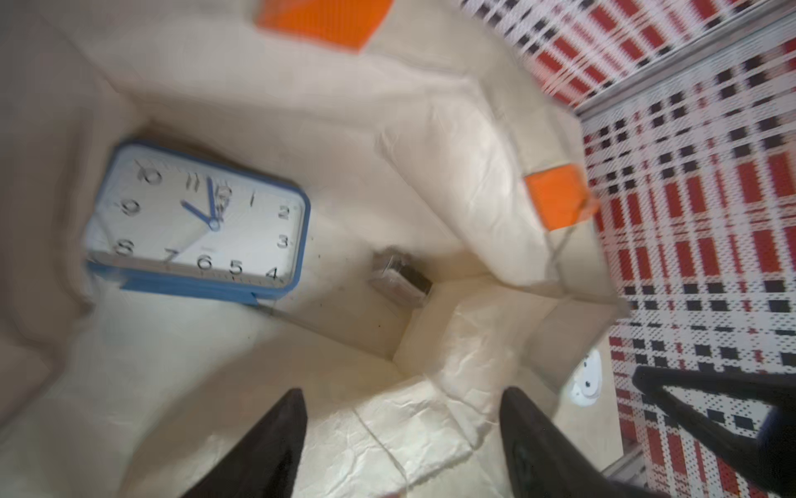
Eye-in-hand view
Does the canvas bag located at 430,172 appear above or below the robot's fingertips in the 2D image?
above
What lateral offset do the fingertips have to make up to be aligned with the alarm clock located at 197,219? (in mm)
left by 170
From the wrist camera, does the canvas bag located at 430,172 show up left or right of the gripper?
right
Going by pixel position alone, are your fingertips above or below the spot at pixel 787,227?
below
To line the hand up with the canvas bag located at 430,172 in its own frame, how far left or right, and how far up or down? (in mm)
right by 21, then up by 40
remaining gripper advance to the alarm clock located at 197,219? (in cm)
15
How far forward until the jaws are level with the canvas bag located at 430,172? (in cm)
15
